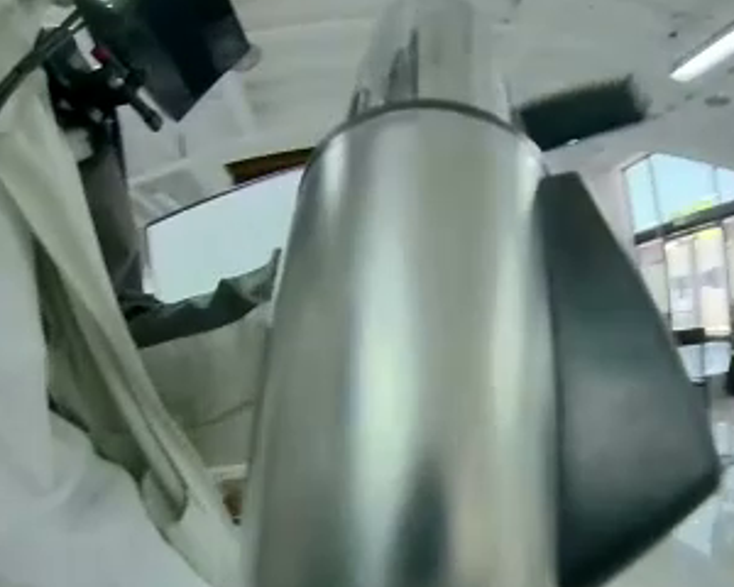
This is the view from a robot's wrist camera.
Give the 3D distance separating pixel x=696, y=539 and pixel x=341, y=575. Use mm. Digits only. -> 1853
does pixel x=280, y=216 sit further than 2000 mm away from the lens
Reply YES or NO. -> NO
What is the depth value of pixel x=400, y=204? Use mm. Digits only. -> 60
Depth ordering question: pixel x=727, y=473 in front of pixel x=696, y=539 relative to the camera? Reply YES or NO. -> NO
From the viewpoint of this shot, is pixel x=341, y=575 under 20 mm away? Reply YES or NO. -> NO
